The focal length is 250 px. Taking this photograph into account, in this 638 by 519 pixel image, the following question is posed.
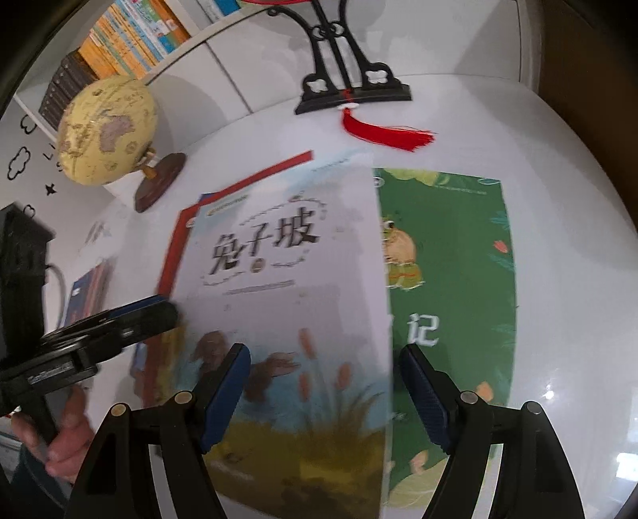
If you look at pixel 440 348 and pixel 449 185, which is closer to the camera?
pixel 440 348

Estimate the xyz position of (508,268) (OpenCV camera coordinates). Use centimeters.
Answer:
(11.2, -0.8, 11.7)

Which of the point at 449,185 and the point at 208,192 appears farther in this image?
the point at 208,192

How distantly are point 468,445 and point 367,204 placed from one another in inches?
4.94

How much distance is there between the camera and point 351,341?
11.1 centimetres

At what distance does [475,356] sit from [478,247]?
0.216 feet

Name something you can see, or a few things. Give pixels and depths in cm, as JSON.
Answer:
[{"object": "red tassel", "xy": [384, 133], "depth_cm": 20.2}]

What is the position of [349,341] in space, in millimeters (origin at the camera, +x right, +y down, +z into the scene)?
(13, 27, 112)

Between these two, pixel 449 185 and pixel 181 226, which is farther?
pixel 181 226

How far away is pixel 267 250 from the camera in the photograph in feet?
0.488

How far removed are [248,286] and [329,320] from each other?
0.187 ft

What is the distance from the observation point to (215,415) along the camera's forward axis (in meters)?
0.068

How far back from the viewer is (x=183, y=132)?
1.162ft

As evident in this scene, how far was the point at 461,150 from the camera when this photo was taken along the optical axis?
0.560 feet

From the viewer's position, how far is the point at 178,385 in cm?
14.1

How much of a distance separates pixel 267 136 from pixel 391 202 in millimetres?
214

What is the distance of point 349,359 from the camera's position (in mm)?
109

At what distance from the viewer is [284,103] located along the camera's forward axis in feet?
1.030
